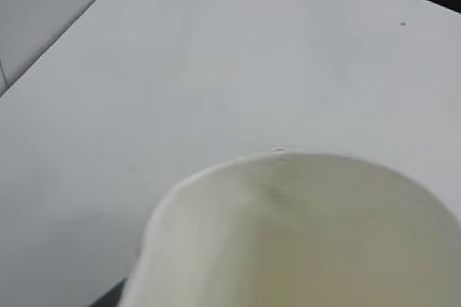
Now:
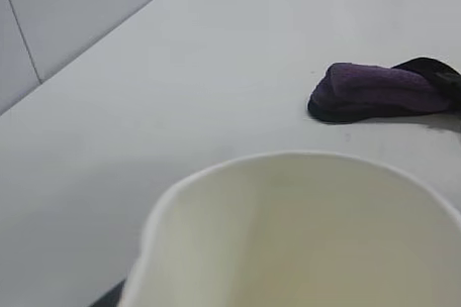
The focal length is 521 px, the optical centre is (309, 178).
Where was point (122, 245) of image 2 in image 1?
out of view
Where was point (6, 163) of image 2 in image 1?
out of view
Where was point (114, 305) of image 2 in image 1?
on the gripper
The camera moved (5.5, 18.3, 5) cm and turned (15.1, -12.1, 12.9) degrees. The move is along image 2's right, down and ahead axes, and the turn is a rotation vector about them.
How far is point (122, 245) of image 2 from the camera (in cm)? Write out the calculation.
Match in image 1: out of view, so can't triangulate
Depth ≈ 28.2 cm
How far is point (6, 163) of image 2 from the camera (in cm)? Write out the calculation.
Match in image 1: out of view, so can't triangulate
Depth ≈ 34.5 cm
